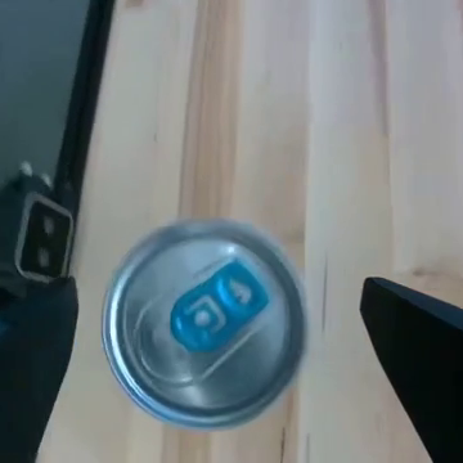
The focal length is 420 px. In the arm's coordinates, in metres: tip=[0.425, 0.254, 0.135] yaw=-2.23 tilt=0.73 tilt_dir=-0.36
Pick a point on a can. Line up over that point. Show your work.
Can: pixel (206, 329)
Going straight down, the gripper lands at: (230, 301)
Gap right in the picture ≈ -0.007 m
Gap up in the picture ≈ -0.007 m
Picture right, in the arm's axes = (cos(yaw), sin(yaw)) = (cos(-2.23), sin(-2.23)) = (-0.612, -0.790)
Picture up, in the arm's axes = (-sin(yaw), cos(yaw)) = (0.790, -0.612)
Move = gap right × picture right + gap up × picture up = -0.007 × (-0.612, -0.790) + (-0.007) × (0.790, -0.612) = (-0.001, 0.010) m
New position = tip + move = (0.425, 0.254) + (-0.001, 0.010) = (0.424, 0.264) m
Length of the move = √((-0.001)² + 0.010²) = 0.010 m
Already lined up (within 0.02 m)? 0.010 < 0.02, so yes
